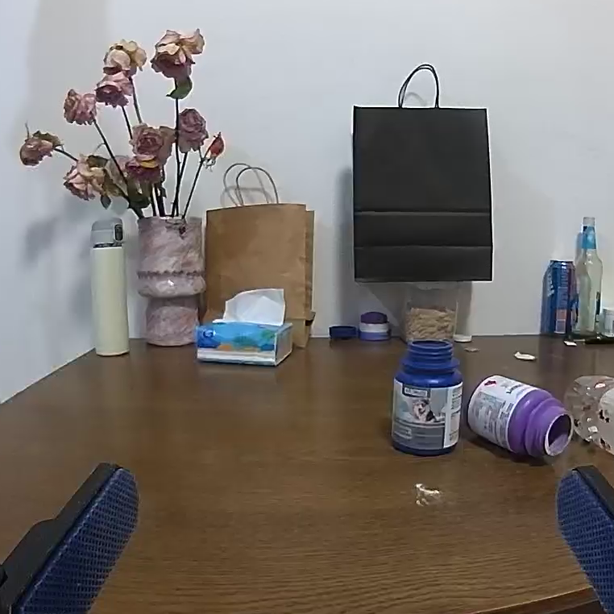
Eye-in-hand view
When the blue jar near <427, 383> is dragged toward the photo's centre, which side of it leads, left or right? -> left
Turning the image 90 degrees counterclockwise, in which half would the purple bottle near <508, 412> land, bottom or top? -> top
